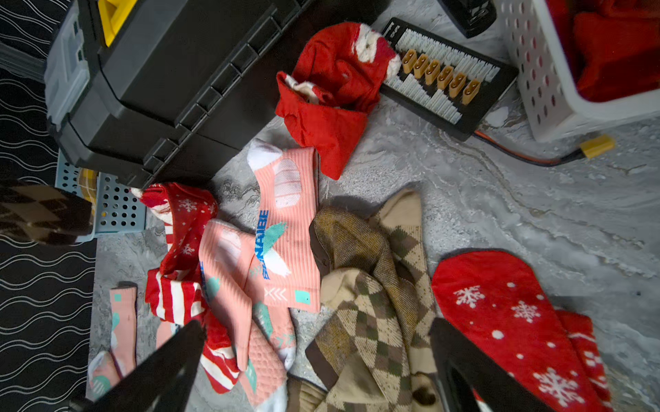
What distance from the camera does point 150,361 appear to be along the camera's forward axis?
71 mm

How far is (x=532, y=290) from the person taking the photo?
0.194 meters

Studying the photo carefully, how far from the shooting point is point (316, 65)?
0.897ft

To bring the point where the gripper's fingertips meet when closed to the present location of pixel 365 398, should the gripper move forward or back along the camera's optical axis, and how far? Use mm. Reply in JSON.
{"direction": "forward", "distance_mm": 113}

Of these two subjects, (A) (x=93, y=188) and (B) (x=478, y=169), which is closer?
(B) (x=478, y=169)

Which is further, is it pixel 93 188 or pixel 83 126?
pixel 93 188

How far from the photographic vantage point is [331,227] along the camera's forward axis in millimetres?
270

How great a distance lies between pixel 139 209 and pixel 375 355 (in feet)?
1.663

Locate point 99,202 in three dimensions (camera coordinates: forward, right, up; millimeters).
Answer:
(424, -407, 0)

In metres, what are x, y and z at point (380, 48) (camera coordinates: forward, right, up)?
(0.242, 0.062, 0.151)

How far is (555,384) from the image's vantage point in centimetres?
17.1

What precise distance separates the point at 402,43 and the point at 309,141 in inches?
5.70

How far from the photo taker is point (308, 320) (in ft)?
0.962

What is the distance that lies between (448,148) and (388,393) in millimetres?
229

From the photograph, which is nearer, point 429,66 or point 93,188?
point 429,66

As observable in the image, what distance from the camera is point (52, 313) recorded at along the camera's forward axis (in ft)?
1.804

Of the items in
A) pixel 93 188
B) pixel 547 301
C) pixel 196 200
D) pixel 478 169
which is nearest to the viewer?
pixel 547 301

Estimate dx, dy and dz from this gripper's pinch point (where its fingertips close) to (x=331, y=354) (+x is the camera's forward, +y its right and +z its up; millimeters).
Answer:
(163, 11, -107)

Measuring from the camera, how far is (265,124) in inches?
13.86

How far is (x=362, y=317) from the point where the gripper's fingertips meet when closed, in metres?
0.160

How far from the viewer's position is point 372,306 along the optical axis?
0.219m

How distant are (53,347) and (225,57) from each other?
2.526ft

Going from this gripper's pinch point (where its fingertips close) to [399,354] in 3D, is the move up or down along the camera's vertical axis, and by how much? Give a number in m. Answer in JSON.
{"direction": "down", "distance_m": 0.079}

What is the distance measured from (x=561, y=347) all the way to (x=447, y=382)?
0.165 meters

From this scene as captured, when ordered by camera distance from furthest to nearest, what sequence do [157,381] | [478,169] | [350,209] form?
[350,209], [478,169], [157,381]

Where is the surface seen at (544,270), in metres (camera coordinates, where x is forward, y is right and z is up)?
(0.200, 0.194, -0.055)

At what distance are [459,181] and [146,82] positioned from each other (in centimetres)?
32.2
